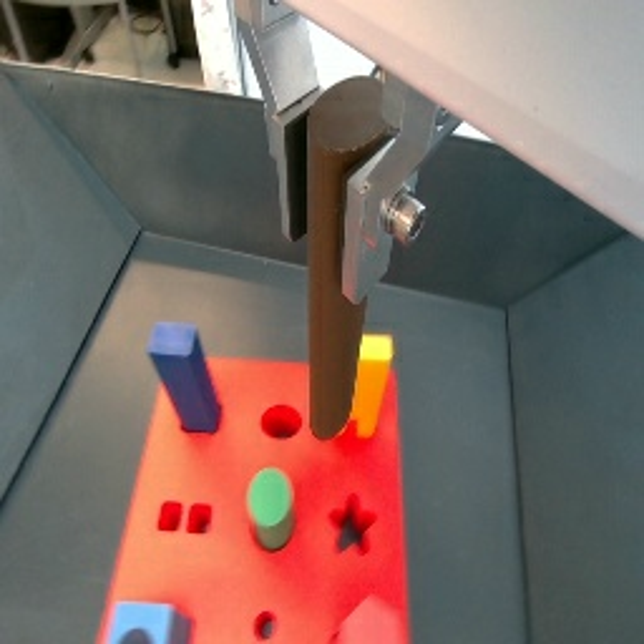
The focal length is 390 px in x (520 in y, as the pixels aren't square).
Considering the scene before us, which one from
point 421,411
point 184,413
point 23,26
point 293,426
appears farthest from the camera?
point 23,26

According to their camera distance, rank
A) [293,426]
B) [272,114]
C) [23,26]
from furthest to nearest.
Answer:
[23,26] → [293,426] → [272,114]

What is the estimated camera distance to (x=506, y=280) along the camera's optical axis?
468 mm

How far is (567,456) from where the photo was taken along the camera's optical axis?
0.36m

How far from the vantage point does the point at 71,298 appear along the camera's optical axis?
45.4 cm

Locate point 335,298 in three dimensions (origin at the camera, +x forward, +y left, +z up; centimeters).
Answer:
(16.1, -0.9, 0.7)

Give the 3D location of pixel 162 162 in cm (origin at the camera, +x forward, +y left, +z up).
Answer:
(48.1, 18.8, 14.8)

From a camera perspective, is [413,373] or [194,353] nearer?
[194,353]

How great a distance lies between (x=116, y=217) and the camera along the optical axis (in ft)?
1.68

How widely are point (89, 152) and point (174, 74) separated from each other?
1.66m

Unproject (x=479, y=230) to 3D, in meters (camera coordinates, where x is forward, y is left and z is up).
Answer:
(0.445, -0.187, 0.078)

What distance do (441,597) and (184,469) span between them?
0.802 feet

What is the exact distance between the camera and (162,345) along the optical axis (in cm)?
28.4

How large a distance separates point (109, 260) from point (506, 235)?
48.0cm

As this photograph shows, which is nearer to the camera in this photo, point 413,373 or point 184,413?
point 184,413

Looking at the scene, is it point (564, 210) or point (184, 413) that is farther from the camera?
point (564, 210)

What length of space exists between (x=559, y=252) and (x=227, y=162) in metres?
0.39

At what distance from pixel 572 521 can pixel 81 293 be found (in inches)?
21.27

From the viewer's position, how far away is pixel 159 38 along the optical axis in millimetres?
2077

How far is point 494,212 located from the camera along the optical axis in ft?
1.41

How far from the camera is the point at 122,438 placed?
1.341 feet

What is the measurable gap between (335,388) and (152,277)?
1.232 ft

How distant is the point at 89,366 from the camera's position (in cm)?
44.5
